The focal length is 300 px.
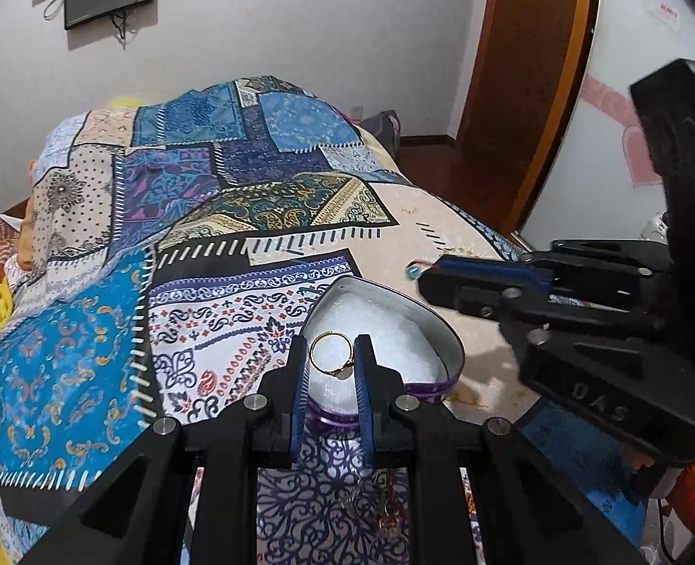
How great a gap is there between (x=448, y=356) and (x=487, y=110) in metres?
2.041

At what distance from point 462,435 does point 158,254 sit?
24.9cm

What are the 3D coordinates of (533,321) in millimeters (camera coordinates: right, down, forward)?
(64, 14, 88)

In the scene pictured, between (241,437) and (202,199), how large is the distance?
1.156ft

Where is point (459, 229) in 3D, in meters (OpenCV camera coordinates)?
(0.128, -0.059, 0.322)

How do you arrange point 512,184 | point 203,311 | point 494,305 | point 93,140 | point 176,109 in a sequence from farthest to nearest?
point 512,184, point 176,109, point 93,140, point 203,311, point 494,305

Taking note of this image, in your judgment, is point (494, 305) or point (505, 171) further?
point (505, 171)

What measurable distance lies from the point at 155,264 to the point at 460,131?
2.251m

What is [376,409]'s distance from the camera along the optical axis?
7.9 centimetres

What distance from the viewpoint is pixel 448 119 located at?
1930 millimetres

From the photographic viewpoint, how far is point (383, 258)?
0.272 m

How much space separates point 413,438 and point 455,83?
230.5 cm

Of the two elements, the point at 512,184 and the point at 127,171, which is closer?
the point at 127,171

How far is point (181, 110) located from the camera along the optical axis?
52.8cm

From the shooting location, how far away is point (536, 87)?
1197mm

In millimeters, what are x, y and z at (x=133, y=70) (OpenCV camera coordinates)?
(-891, -887, 782)

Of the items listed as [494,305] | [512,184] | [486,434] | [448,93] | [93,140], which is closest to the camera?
[486,434]

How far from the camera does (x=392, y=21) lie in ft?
3.850

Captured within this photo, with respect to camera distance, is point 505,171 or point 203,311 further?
point 505,171

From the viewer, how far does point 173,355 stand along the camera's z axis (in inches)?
6.80

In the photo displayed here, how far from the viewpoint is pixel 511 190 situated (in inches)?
63.18

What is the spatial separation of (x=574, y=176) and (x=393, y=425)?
118.9 cm

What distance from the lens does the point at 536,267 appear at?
4.73 inches
